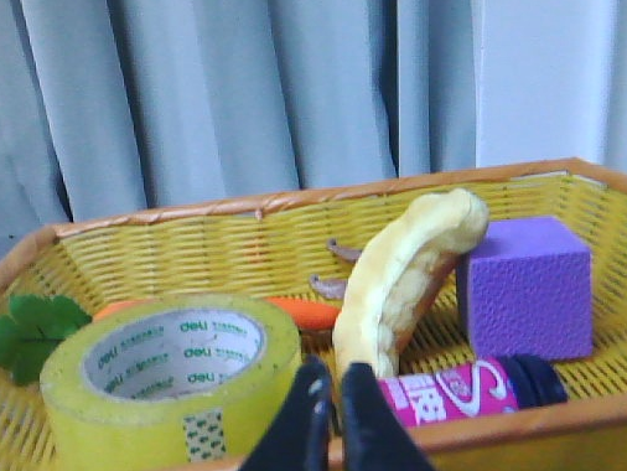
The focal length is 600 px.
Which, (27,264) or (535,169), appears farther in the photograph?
(535,169)

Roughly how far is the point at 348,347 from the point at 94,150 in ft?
1.353

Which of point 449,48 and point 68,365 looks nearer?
point 68,365

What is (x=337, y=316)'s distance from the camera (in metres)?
0.361

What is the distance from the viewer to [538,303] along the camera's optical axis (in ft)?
1.047

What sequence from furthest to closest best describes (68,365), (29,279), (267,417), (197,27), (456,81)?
1. (456,81)
2. (197,27)
3. (29,279)
4. (68,365)
5. (267,417)

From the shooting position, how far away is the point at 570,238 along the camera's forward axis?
32.4cm

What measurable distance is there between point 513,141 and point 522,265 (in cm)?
36.6

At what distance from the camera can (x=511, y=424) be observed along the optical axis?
18.1 cm

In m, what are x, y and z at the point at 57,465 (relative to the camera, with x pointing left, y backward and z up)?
(0.118, -0.285, -0.106)

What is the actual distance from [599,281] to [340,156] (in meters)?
0.329

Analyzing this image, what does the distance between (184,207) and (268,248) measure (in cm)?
6.8

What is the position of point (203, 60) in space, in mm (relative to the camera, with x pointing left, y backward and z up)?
(105, -591, 169)

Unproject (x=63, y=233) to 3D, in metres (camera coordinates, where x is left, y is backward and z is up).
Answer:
(0.176, -0.435, 0.001)

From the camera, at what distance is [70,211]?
25.69 inches

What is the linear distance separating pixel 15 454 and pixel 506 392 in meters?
0.218

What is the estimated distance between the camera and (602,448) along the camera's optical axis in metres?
0.194

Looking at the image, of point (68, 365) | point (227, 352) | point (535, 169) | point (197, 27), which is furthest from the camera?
point (197, 27)

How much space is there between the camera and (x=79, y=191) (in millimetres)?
634

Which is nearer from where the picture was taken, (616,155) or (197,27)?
(197,27)

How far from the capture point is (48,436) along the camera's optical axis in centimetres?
30.2

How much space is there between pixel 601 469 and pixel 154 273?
318 mm

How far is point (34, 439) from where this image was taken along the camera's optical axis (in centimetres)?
29.4
